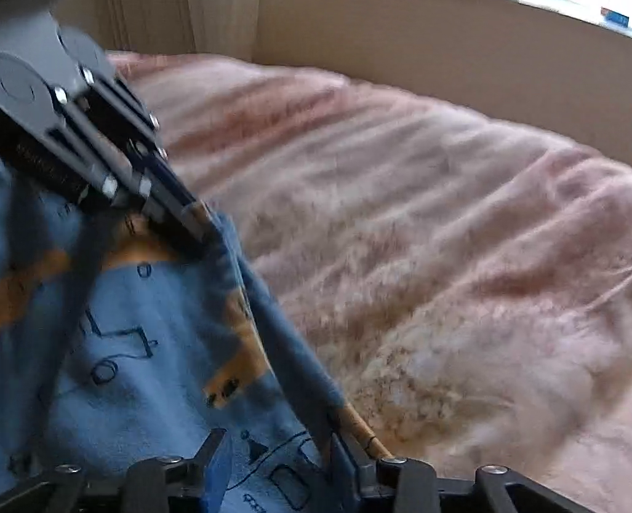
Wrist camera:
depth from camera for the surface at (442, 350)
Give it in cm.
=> approximately 18.8 cm
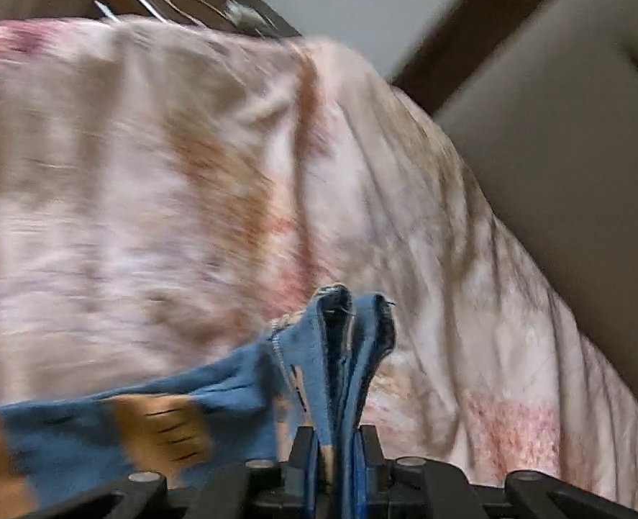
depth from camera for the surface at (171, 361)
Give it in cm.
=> approximately 26.8 cm
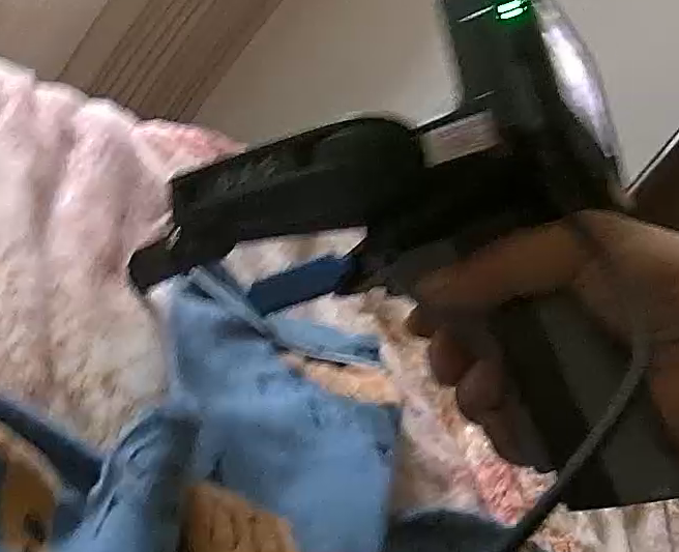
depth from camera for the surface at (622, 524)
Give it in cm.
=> approximately 57.6 cm
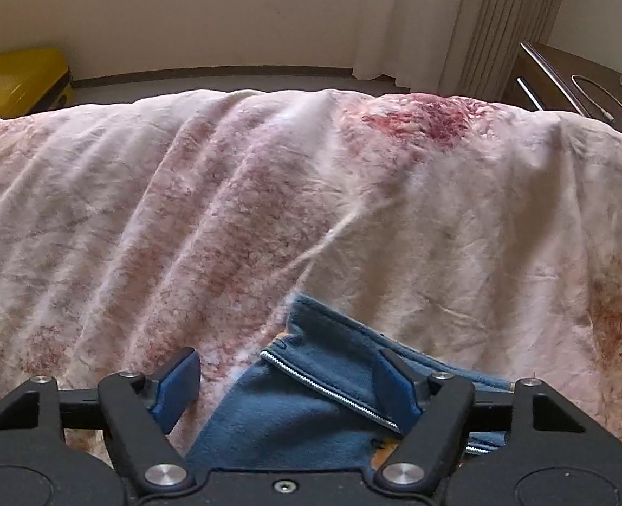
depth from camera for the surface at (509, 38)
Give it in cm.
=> approximately 110.2 cm
